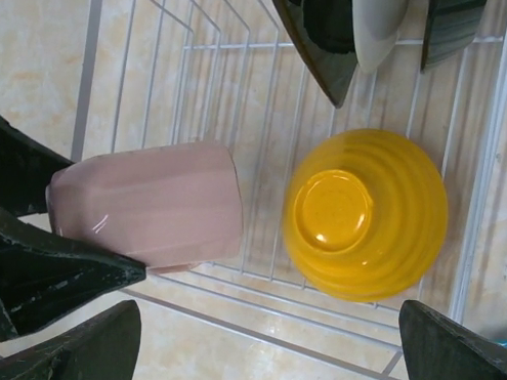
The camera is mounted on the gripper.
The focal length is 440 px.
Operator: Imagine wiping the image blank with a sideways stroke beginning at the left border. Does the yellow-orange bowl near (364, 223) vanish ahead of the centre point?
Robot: No.
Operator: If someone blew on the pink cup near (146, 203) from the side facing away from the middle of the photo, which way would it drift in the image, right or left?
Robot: Right.
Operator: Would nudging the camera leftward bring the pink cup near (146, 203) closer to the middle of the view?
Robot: Yes.
